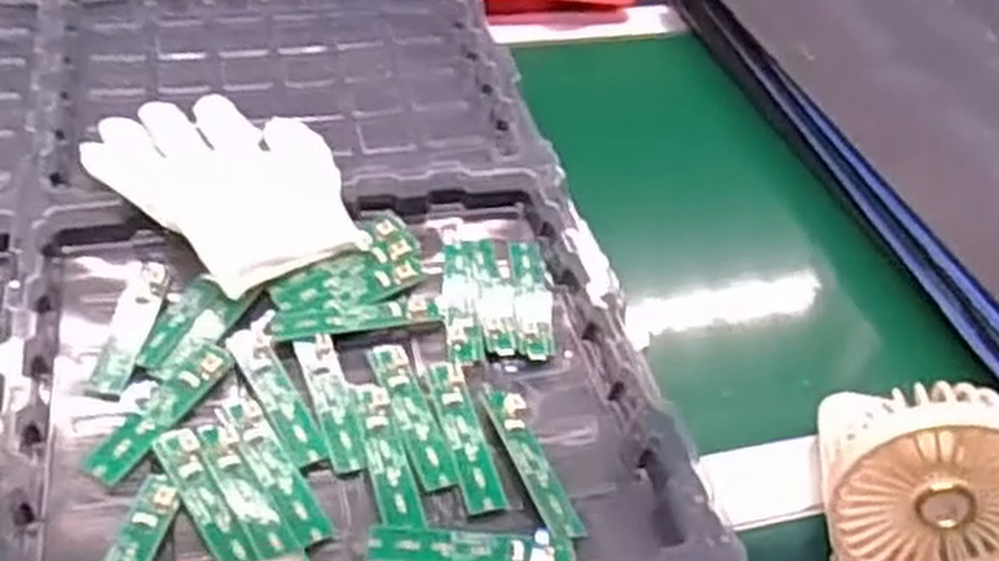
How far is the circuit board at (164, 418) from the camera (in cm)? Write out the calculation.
Endpoints: (222, 346), (96, 478)
True span ≈ 8.1 cm
Span in pixels = √((222 − 96)² + (478 − 346)²) = 182 px
Focal length ≈ 1010 px
Depth = focal length × true span ÷ span in pixels = 1010 × 8.1 ÷ 182 = 45.0 cm
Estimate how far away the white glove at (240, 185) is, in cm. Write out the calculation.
Endpoints: (80, 145), (366, 244)
True span ≈ 16.8 cm
Span in pixels = √((366 − 80)² + (244 − 145)²) = 303 px
Depth = focal length × true span ÷ span in pixels = 1010 × 16.8 ÷ 303 = 56.0 cm
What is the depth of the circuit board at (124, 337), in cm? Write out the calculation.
Endpoints: (158, 261), (98, 394)
True span ≈ 7.0 cm
Span in pixels = √((158 − 98)² + (394 − 261)²) = 146 px
Depth = focal length × true span ÷ span in pixels = 1010 × 7.0 ÷ 146 = 48.4 cm
